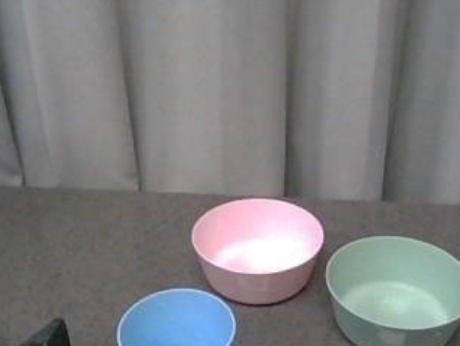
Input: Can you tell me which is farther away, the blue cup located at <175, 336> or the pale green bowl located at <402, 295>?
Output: the pale green bowl
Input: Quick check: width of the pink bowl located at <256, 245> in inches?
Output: about 4.5 inches
